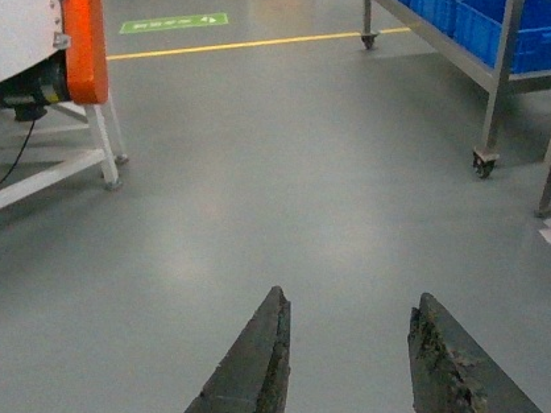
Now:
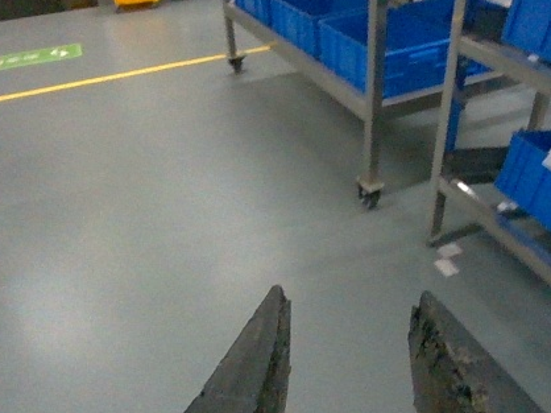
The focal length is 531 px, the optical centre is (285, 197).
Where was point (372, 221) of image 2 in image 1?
[482, 188]
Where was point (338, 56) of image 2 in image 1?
[471, 33]
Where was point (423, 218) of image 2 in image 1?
[533, 192]
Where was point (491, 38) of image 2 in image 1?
out of view
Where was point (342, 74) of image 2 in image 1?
[473, 50]
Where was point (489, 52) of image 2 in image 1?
out of view
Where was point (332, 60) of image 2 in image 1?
[466, 37]
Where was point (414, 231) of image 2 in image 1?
[523, 202]
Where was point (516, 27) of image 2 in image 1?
out of view
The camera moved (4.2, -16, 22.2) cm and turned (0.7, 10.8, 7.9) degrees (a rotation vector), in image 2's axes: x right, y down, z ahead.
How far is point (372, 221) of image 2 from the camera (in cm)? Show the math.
In image 1: (482, 188)
Lens distortion: small
Corrected for the turn = (482, 188) rotated by (-0.7, -10.8, -7.9) degrees = (372, 176)
Shift in y = 176 − 221 = -45 px
Pixels from centre = 176 − 197 = -21 px
Depth = (focal length × move down − pixels from centre × move ahead) ÷ shift = (531 × (-16) − (-21) × 22.2) ÷ (-45) = (-8496 − (-466.2)) ÷ (-45) = -8029.8 ÷ (-45) = 178.4 cm
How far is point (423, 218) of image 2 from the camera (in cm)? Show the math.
In image 1: (533, 192)
Lens distortion: small
Corrected for the turn = (533, 192) rotated by (-0.7, -10.8, -7.9) degrees = (418, 173)
Shift in y = 173 − 218 = -45 px
Pixels from centre = 173 − 197 = -24 px
Depth = (focal length × move down − pixels from centre × move ahead) ÷ shift = (531 × (-16) − (-24) × 22.2) ÷ (-45) = (-8496 − (-532.8)) ÷ (-45) = -7963.2 ÷ (-45) = 177.0 cm
